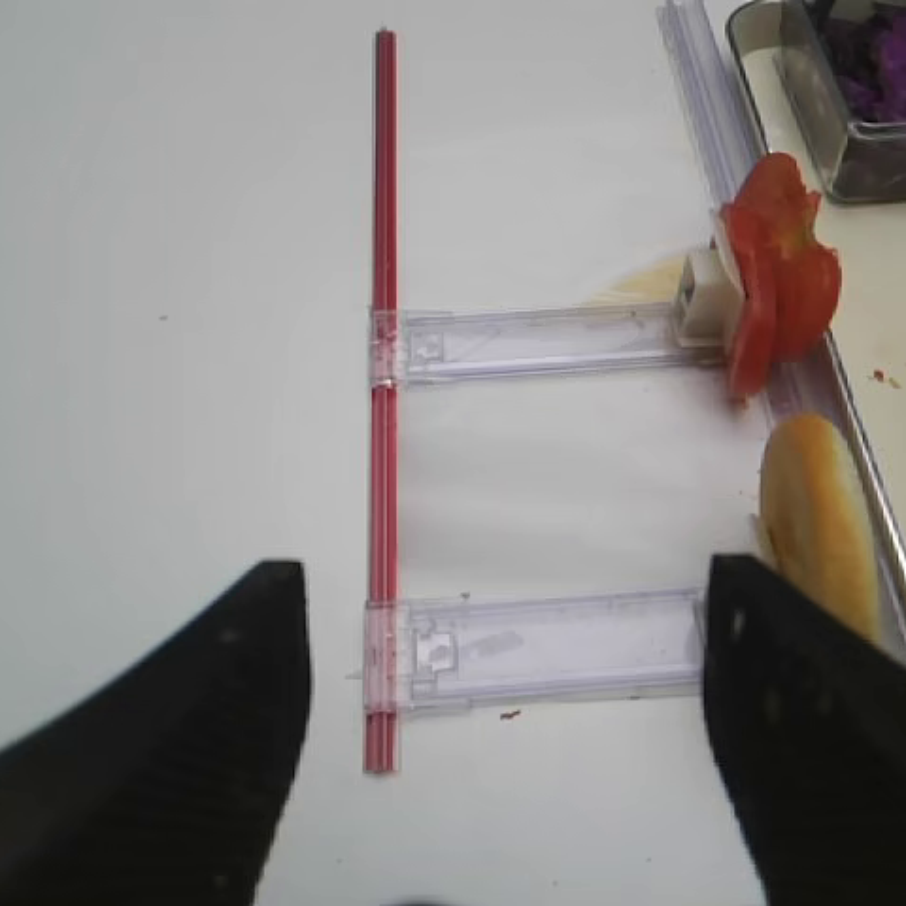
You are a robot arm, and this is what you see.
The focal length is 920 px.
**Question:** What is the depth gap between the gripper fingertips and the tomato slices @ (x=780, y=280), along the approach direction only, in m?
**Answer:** 0.252

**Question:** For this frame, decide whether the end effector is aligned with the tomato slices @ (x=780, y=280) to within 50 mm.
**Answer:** No.

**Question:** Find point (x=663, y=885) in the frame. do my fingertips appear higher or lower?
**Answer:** Higher.

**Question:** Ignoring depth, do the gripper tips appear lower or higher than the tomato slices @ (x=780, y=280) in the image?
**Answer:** Lower.

